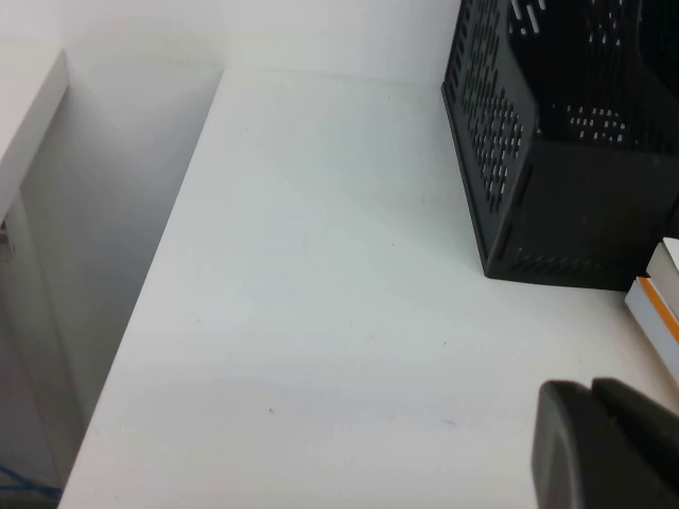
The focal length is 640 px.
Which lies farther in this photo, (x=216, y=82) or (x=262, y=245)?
(x=216, y=82)

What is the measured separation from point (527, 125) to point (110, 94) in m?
0.415

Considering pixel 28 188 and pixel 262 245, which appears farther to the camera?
pixel 28 188

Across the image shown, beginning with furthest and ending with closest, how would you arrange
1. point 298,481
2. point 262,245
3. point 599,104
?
point 599,104 > point 262,245 > point 298,481

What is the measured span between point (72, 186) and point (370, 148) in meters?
0.340

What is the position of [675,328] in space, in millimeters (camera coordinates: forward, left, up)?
(341, -179, -34)

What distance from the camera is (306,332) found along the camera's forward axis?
0.346 meters

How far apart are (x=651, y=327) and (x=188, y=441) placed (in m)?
0.255

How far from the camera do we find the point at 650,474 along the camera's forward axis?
80 millimetres

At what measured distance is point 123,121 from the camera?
0.622 meters

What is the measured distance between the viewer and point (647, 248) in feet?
1.250

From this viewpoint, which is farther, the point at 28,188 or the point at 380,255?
the point at 28,188

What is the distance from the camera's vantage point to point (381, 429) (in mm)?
303

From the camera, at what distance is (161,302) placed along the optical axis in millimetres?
350

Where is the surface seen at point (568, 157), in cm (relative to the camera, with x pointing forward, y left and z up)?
(34.3, -12.4, 5.6)

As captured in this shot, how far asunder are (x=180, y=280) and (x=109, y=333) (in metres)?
0.488

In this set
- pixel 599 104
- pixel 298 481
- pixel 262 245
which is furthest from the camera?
pixel 599 104

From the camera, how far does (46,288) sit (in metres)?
0.730

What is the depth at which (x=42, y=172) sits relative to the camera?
65.8 cm

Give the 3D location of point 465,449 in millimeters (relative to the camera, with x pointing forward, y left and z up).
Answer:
(301, -61, -87)

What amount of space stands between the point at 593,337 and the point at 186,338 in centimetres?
22.8

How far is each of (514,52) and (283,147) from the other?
0.183 meters

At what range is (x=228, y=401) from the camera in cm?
30.5
